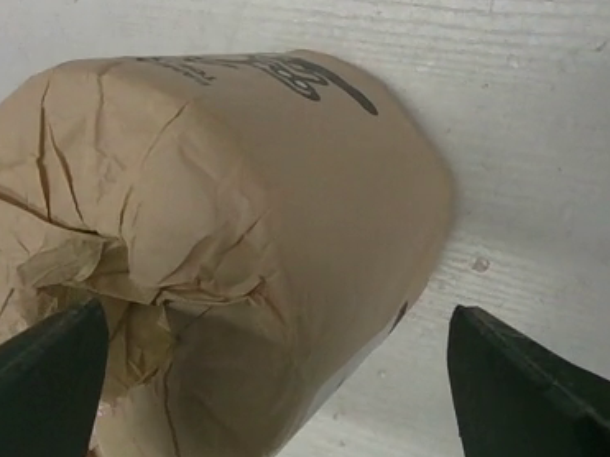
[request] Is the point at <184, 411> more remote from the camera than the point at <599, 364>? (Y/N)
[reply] N
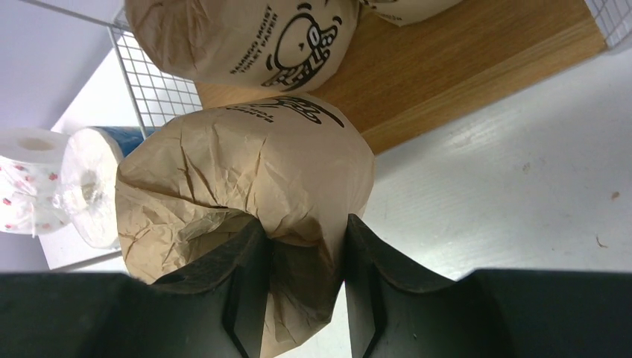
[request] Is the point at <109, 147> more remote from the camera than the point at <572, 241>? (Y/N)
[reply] Y
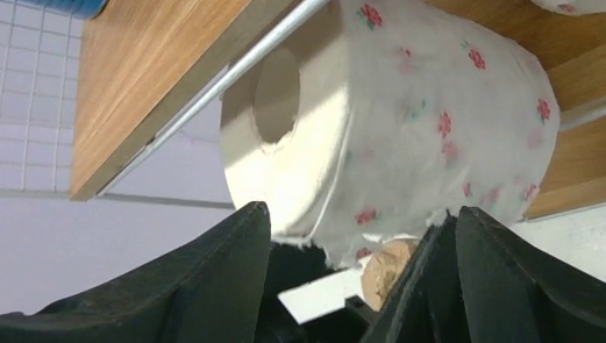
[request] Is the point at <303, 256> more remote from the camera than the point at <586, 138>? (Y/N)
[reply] N
